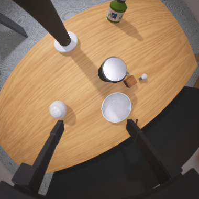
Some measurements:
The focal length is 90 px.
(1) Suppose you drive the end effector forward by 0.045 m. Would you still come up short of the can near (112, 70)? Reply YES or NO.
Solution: YES.
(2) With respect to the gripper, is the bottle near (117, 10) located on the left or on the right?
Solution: Right.
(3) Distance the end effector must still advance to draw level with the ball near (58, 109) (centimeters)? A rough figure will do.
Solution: 14 cm.
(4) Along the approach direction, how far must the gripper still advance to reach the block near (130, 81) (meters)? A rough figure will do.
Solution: 0.17 m.
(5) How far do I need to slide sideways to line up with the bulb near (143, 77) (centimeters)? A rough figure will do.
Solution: Right: 19 cm.
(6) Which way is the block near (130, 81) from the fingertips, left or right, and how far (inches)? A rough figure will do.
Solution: Right: 5 in.
